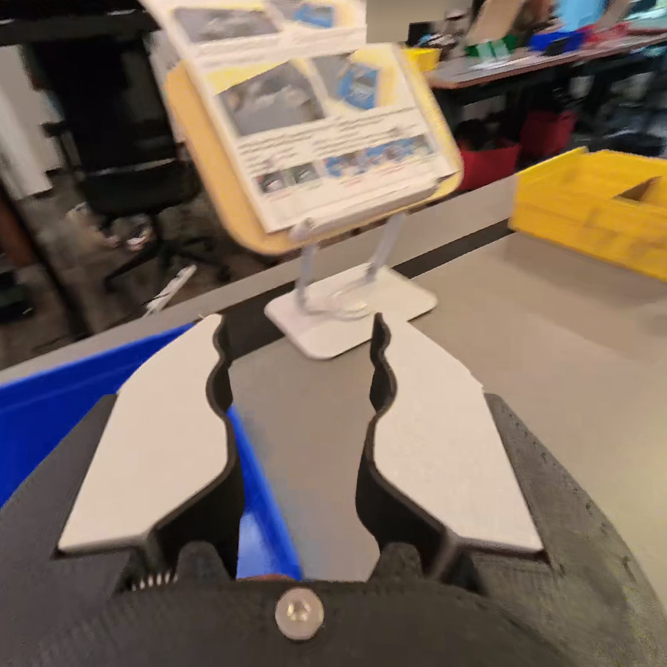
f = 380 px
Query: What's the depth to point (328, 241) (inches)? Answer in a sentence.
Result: From the viewpoint of this photo, point (328, 241) is 90.7 in away.
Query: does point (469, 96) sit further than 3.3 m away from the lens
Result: No.
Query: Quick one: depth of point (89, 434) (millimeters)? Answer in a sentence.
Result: Point (89, 434) appears at a camera distance of 75 mm.
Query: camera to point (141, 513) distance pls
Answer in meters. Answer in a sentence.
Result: The distance from the camera to point (141, 513) is 0.061 m.
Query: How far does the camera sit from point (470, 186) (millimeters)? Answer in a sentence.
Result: Point (470, 186) sits 2865 mm from the camera.
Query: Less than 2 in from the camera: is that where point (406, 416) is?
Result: No.
